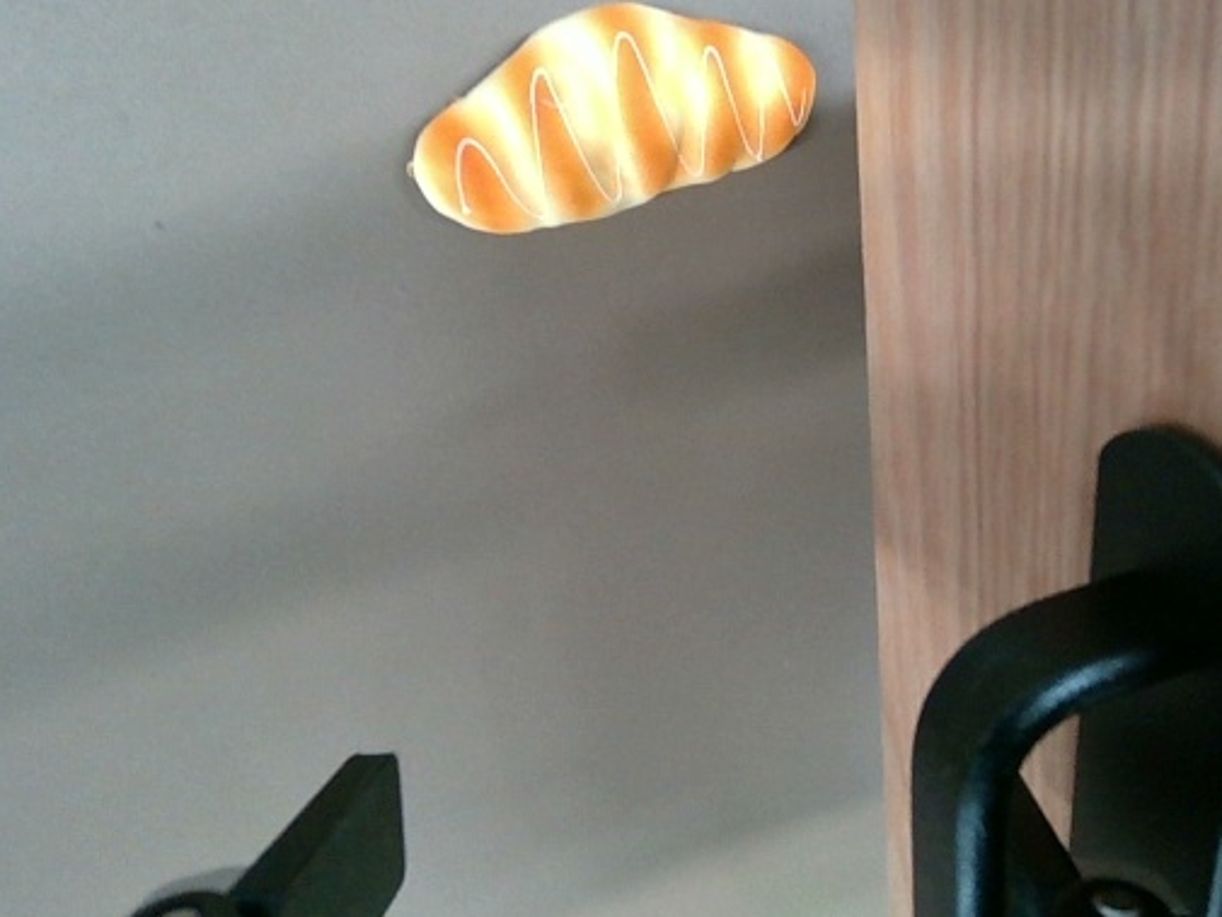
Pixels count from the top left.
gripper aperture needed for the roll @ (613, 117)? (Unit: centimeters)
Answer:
My estimate is 6.0 cm.
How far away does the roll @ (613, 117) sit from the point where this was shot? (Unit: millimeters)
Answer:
Around 288 mm.
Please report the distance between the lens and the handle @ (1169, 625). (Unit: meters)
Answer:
About 0.122 m from the camera.
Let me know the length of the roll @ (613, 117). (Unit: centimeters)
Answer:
About 13.3 cm.
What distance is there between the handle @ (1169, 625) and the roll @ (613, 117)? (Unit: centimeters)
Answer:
approx 22.6 cm
